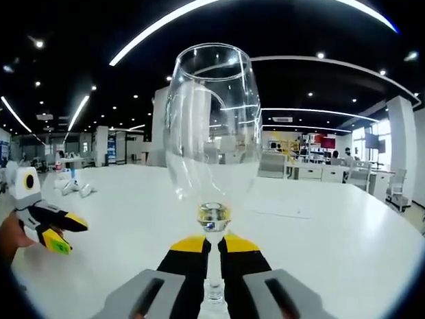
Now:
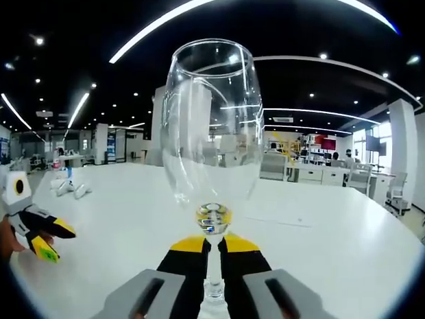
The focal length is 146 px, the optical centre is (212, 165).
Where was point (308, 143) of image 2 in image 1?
[308, 142]
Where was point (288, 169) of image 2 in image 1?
[288, 168]
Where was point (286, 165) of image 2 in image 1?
[285, 164]
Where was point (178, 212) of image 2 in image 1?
[182, 209]
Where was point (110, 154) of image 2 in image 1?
[110, 156]
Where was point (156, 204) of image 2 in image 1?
[160, 201]
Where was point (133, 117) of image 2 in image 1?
[133, 119]
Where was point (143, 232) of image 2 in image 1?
[149, 227]
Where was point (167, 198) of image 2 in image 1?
[170, 196]
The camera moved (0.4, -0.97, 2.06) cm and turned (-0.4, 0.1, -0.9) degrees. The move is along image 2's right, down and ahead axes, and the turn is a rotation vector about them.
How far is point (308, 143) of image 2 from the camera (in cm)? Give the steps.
Match in image 1: (308, 142)
Lens distortion: too large to triangulate
Estimated depth ≈ 409.5 cm
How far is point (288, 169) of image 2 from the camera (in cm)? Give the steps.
Match in image 1: (288, 168)
Lens distortion: too large to triangulate
Estimated depth ≈ 193.6 cm
